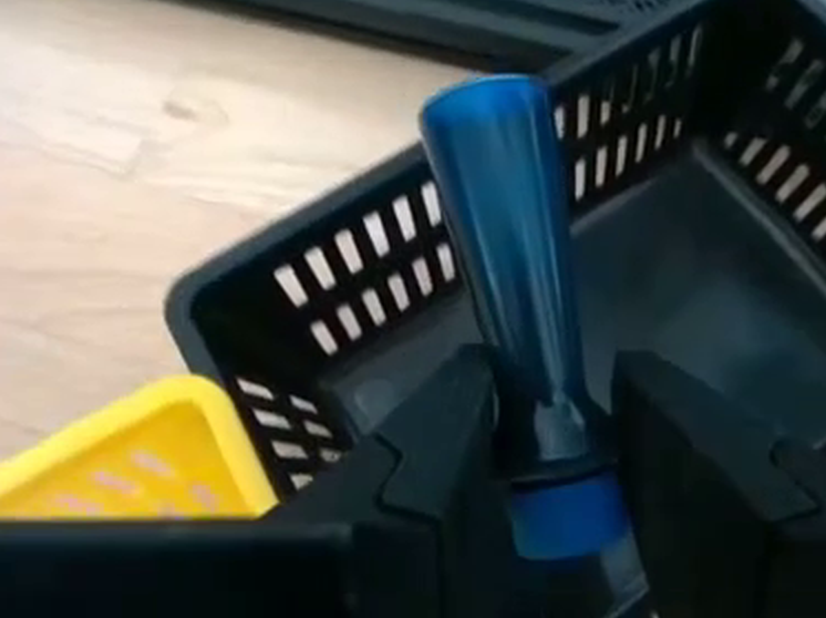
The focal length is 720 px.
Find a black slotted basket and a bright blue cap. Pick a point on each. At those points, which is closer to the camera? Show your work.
Black slotted basket: pixel (818, 249), depth ~ 18.8 cm
Bright blue cap: pixel (568, 519), depth ~ 9.0 cm
Comparison: 9.0 < 18.8
Closer: bright blue cap
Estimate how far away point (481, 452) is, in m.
0.08
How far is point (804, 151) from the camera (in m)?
0.18
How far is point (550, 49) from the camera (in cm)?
20.7
